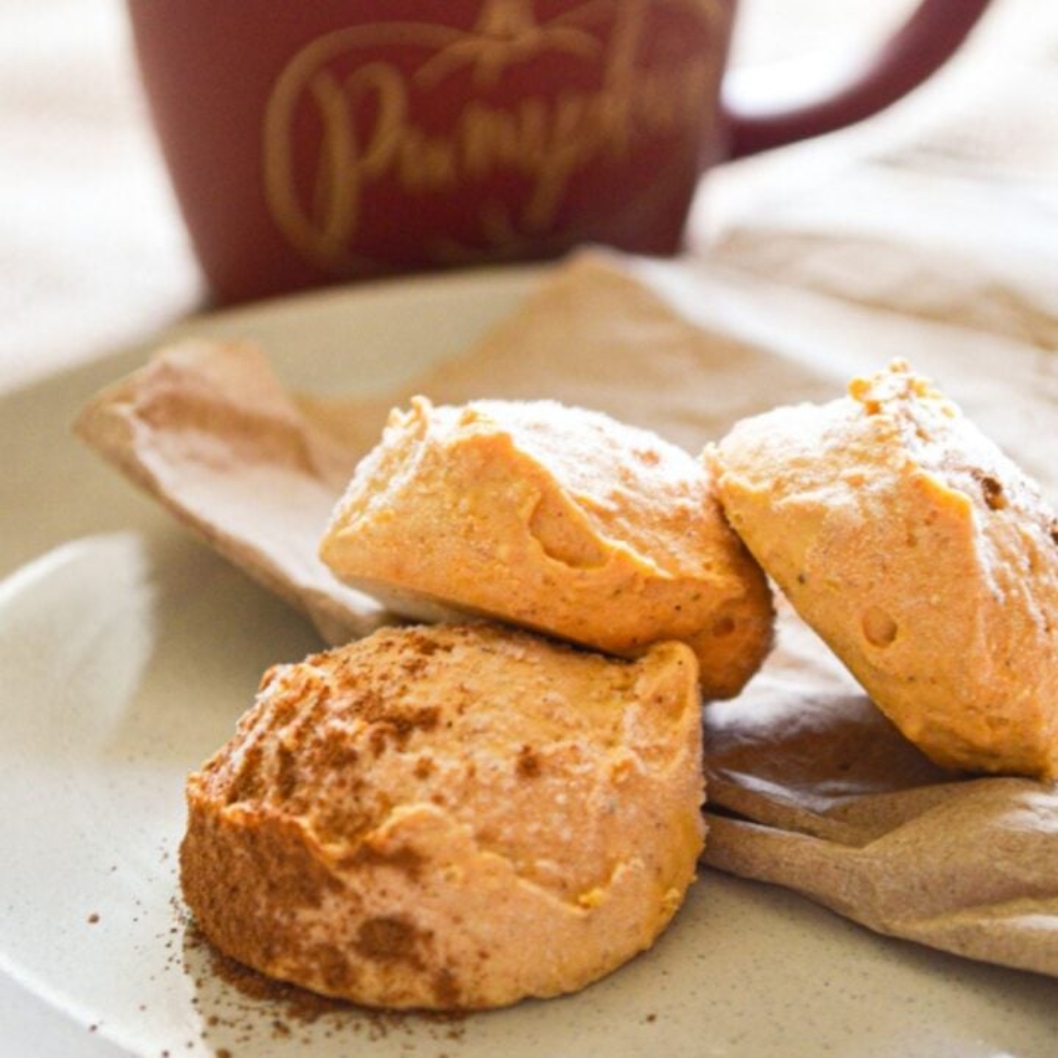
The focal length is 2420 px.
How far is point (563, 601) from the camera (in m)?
0.225
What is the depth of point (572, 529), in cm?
22.4
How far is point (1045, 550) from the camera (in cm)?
22.5
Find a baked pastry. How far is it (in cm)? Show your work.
Pixel: (450, 817)
Edge pixels: (181, 866), (701, 773)
Span in pixels = √((701 - 181)² + (866 - 773)²) = 528 px
Actual span ≈ 4.6 cm
Distance from the camera = focal length · actual span / span in pixels = 2420 · 4.6 / 528 = 21.1 cm
